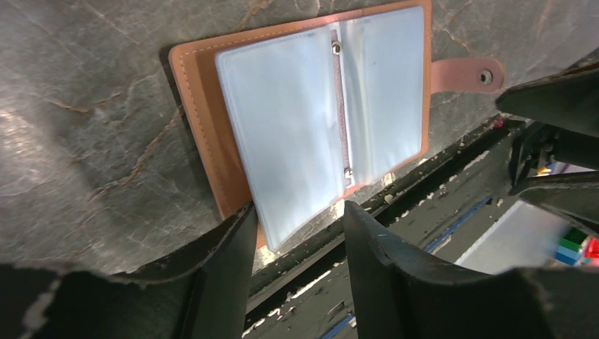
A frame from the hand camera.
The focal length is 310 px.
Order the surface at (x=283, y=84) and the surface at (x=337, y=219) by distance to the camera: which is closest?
surface at (x=283, y=84)
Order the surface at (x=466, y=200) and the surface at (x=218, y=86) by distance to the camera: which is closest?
surface at (x=218, y=86)
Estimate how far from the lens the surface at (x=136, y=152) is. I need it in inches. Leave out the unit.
4.7
